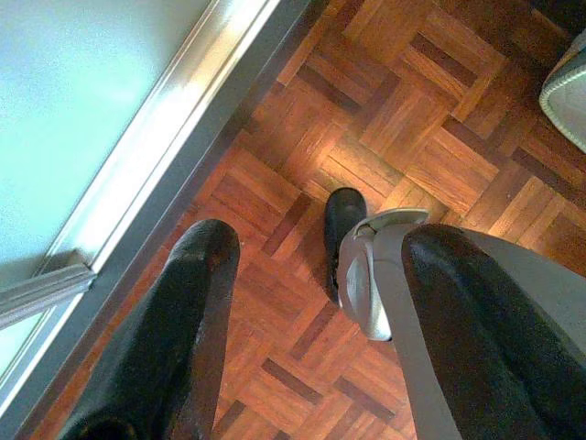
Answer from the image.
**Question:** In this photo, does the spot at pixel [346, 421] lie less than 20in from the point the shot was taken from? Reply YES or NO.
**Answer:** NO.

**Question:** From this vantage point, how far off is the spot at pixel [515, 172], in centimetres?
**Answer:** About 61.7cm.

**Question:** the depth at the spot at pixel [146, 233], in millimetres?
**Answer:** About 539mm.

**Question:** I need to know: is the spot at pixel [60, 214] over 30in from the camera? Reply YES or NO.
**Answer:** NO.

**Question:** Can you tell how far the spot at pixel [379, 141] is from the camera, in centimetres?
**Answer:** About 61.9cm.

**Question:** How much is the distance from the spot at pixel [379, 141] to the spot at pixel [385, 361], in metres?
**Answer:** About 0.376m.

